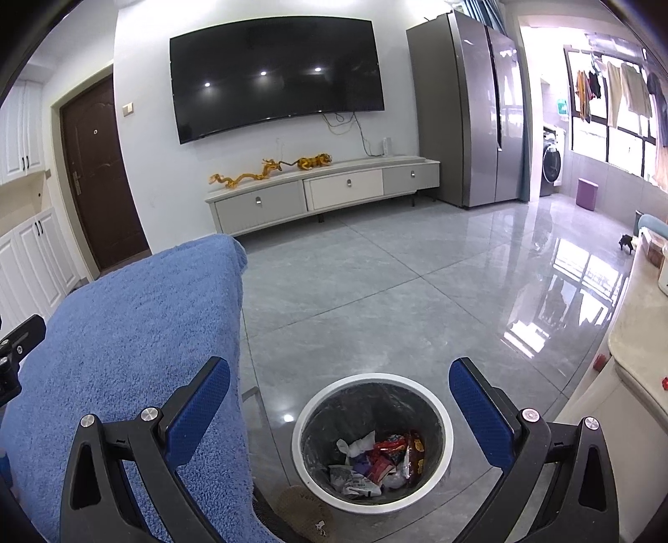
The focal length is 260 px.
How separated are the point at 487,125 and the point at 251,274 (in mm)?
2046

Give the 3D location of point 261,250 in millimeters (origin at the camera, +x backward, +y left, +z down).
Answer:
(-1579, 498, -218)

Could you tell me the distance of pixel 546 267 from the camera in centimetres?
108.1

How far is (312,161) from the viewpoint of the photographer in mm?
1665

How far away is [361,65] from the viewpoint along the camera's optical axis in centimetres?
145.1

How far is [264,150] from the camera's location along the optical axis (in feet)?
5.252

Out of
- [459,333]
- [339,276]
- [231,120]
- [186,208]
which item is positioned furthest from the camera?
[186,208]

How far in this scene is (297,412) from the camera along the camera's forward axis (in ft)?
2.127

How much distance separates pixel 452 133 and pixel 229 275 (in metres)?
2.023

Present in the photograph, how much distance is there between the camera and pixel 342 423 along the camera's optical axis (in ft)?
1.453

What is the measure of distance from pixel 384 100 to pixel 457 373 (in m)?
2.293

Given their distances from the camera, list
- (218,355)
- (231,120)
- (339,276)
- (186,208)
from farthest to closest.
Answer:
(186,208) → (231,120) → (339,276) → (218,355)

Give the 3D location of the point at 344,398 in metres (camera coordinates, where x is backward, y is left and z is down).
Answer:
(-0.426, -0.009, 0.201)

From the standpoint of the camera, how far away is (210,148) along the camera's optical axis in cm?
143.0

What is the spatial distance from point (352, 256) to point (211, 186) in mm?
1131

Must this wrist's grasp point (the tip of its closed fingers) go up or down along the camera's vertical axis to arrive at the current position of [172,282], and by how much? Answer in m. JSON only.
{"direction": "up", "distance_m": 0.041}

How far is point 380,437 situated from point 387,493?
134 mm

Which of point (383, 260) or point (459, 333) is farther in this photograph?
point (383, 260)

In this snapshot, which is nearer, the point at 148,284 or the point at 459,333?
the point at 148,284

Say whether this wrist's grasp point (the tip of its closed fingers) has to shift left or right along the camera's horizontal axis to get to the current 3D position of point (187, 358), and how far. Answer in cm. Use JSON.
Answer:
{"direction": "left", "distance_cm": 16.0}

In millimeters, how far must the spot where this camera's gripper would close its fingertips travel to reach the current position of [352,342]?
744

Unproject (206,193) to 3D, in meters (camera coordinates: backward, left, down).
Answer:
(-1.577, 0.949, -0.647)

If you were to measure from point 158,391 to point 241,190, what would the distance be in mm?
1483

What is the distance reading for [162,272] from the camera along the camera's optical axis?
0.413m

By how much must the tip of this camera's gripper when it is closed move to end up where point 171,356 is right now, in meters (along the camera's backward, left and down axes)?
(-0.102, 0.185, 0.042)

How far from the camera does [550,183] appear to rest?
7.365ft

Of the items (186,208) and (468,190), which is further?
(468,190)
